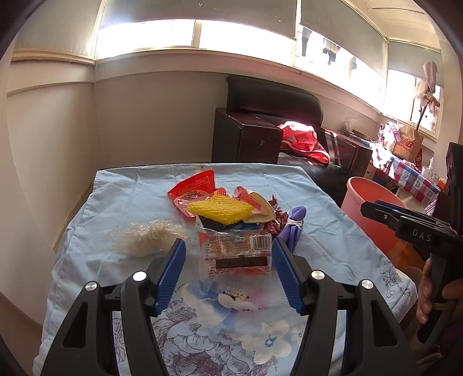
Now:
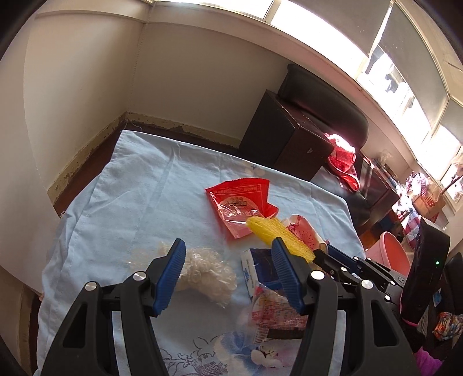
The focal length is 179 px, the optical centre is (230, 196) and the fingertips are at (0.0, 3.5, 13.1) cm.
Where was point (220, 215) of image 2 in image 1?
[176, 204]
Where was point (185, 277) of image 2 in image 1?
[147, 235]
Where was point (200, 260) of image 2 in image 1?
[156, 224]
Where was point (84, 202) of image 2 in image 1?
[78, 219]
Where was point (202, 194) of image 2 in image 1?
[163, 195]
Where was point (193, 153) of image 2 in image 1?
[152, 171]
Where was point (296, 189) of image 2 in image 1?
[245, 171]
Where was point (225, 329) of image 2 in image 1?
[190, 279]
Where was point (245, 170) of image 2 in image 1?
[195, 171]
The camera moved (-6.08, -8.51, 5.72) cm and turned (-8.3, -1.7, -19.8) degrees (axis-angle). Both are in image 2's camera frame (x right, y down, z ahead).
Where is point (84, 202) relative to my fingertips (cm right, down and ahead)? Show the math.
In image 1: (78, 219)
Lens distortion: too large to triangulate
Depth by eye ≈ 16.2 cm
Right of the camera ≈ -17.6 cm
Down from the camera ≈ 0.7 cm
Offset = (right, down, depth) - fingertips = (-17.6, 0.7, 16.2) - (0.0, 3.5, 13.1) = (-17.6, -2.8, 3.1) cm
Would closing now pinch that exact spot? no
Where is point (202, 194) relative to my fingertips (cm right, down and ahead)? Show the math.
In image 1: (163, 195)
Lens distortion: small
Without the rotation = (163, 195) rotated by (8.3, 1.7, 19.8) degrees = (176, 147)
Parallax in y = 147 - 194 = -47 px
Pixels from centre = 147 - 196 = -49 px
Depth = (focal length × move down - pixels from centre × move ahead) / parallax = (179 × (-8.51) - (-49) × 5.72) / (-47) = (-1523.29 - (-280.28)) / (-47) = -1243.01 / (-47) = 26.4 cm
Right of the camera = (x - centre x) × depth / focal length = (202 - 230) × 26.4 / 179 = -4.1 cm
Down from the camera = (y - centre y) × depth / focal length = (194 - 196) × 26.4 / 179 = -0.3 cm
Offset = (right, down, depth) - fingertips = (-4.1, -0.3, 26.4) - (0.0, 3.5, 13.1) = (-4.1, -3.8, 13.3) cm
Would closing now pinch that exact spot? no
